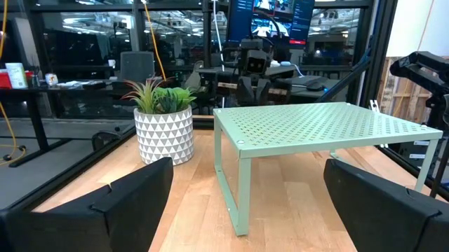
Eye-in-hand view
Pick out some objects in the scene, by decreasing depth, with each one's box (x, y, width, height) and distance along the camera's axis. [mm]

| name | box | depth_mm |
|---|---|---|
| black desk | [0, 85, 129, 82] | 2150 |
| computer monitor | [227, 0, 88, 49] | 1288 |
| black computer mouse | [307, 81, 19, 11] | 1137 |
| white patterned plant pot | [134, 106, 60, 59] | 493 |
| green succulent plant | [122, 80, 74, 34] | 490 |

